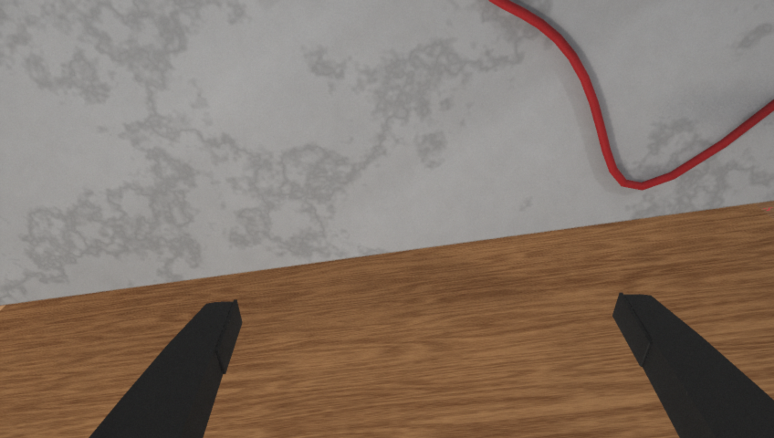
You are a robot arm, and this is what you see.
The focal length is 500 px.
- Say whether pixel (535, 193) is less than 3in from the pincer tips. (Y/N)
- N
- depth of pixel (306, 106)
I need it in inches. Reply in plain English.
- Depth: 9.7in.
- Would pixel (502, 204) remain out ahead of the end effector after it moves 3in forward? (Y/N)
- Y
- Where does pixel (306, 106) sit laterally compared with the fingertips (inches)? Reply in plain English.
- Close to 1.9in left.
